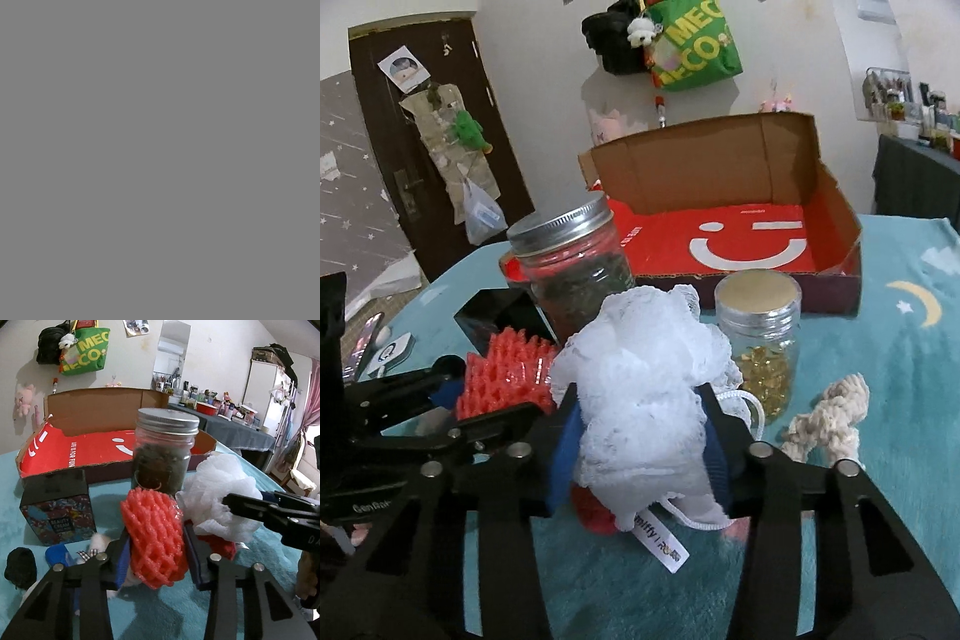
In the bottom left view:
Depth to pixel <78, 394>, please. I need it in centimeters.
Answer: It's about 32.1 centimeters away.
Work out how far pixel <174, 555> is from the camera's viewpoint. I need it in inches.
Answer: Looks like 3.6 inches.
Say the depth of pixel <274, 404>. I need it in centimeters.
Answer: Looks like 128.1 centimeters.
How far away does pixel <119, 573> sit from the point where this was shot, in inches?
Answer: Estimated at 2.6 inches.
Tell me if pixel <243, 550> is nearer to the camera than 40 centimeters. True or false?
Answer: True.
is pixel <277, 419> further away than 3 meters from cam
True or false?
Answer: False.
